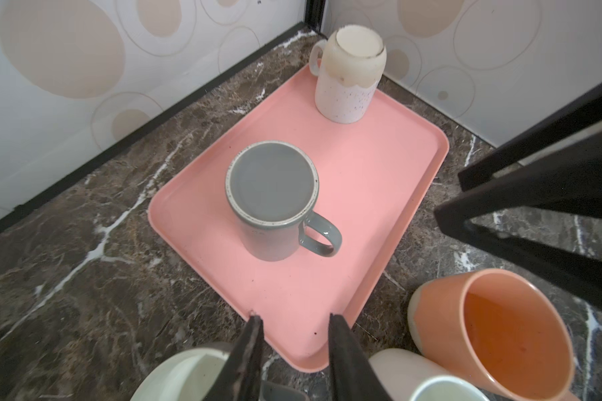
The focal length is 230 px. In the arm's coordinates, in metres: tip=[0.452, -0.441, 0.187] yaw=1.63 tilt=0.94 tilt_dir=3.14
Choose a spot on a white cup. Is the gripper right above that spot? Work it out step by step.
White cup: at (413, 379)
Going straight down, the gripper lands at: (281, 326)
Error right in the image ≈ 0.098 m
Error up in the image ≈ -0.035 m
Image right, in the arm's axes = (cos(yaw), sin(yaw)) = (cos(1.63), sin(1.63)) = (-0.059, 0.998)
Image up, in the arm's axes = (-sin(yaw), cos(yaw)) = (-0.998, -0.059)
Move = error right · image right + error up · image up = 0.098 · (-0.059, 0.998) + (-0.035) · (-0.998, -0.059) = (0.029, 0.100) m
New position = tip + move = (0.452, -0.441) + (0.029, 0.100) = (0.481, -0.341) m
Distance to move = √(0.029² + 0.100²) = 0.104 m
Lined up (within 0.02 m)? 0.104 ≥ 0.02, so no
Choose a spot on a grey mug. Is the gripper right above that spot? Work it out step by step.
Grey mug: at (271, 177)
Going straight down, the gripper lands at: (281, 326)
Error right in the image ≈ -0.014 m
Error up in the image ≈ 0.102 m
Image right, in the arm's axes = (cos(yaw), sin(yaw)) = (cos(1.63), sin(1.63)) = (-0.059, 0.998)
Image up, in the arm's axes = (-sin(yaw), cos(yaw)) = (-0.998, -0.059)
Move = error right · image right + error up · image up = -0.014 · (-0.059, 0.998) + 0.102 · (-0.998, -0.059) = (-0.101, -0.020) m
New position = tip + move = (0.452, -0.441) + (-0.101, -0.020) = (0.351, -0.461) m
Distance to move = √((-0.101)² + (-0.020)²) = 0.103 m
Lined up (within 0.02 m)? 0.103 ≥ 0.02, so no
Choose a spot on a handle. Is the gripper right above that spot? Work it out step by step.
Handle: at (313, 64)
Going straight down, the gripper lands at: (281, 326)
Error right in the image ≈ 0.047 m
Error up in the image ≈ 0.369 m
Image right, in the arm's axes = (cos(yaw), sin(yaw)) = (cos(1.63), sin(1.63)) = (-0.059, 0.998)
Image up, in the arm's axes = (-sin(yaw), cos(yaw)) = (-0.998, -0.059)
Move = error right · image right + error up · image up = 0.047 · (-0.059, 0.998) + 0.369 · (-0.998, -0.059) = (-0.371, 0.025) m
New position = tip + move = (0.452, -0.441) + (-0.371, 0.025) = (0.081, -0.416) m
Distance to move = √((-0.371)² + 0.025²) = 0.372 m
Lined up (within 0.02 m)? 0.372 ≥ 0.02, so no
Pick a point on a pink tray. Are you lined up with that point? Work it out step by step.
Pink tray: at (378, 159)
Going straight down, the gripper lands at: (281, 326)
Error right in the image ≈ 0.141 m
Error up in the image ≈ 0.207 m
Image right, in the arm's axes = (cos(yaw), sin(yaw)) = (cos(1.63), sin(1.63)) = (-0.059, 0.998)
Image up, in the arm's axes = (-sin(yaw), cos(yaw)) = (-0.998, -0.059)
Move = error right · image right + error up · image up = 0.141 · (-0.059, 0.998) + 0.207 · (-0.998, -0.059) = (-0.215, 0.129) m
New position = tip + move = (0.452, -0.441) + (-0.215, 0.129) = (0.237, -0.312) m
Distance to move = √((-0.215)² + 0.129²) = 0.251 m
Lined up (within 0.02 m)? 0.251 ≥ 0.02, so no
